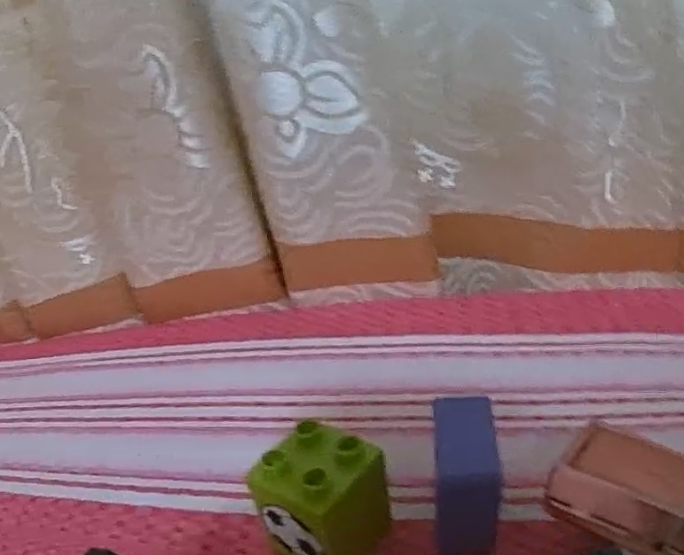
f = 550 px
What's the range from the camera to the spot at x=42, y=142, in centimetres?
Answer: 28.6
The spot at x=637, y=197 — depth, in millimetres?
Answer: 276
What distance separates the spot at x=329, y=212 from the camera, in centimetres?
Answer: 29.1
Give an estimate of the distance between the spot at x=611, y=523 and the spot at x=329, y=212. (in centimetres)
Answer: 21.2
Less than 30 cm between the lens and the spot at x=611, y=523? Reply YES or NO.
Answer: YES
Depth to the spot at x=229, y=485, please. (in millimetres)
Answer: 202
